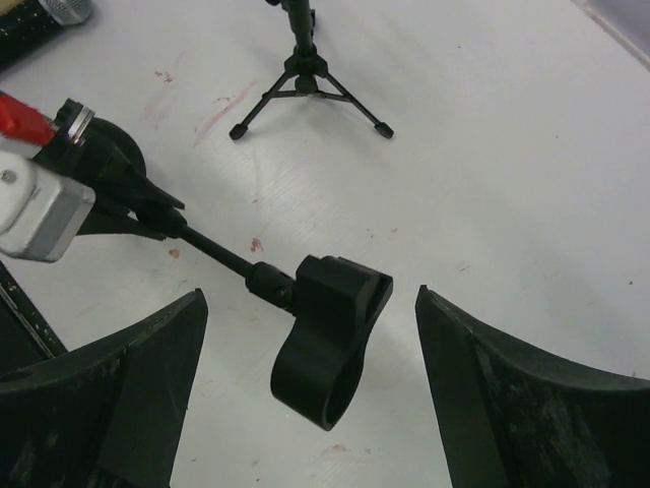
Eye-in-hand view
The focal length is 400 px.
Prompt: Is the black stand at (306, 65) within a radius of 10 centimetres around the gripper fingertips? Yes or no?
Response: No

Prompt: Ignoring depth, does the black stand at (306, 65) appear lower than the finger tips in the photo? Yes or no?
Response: No

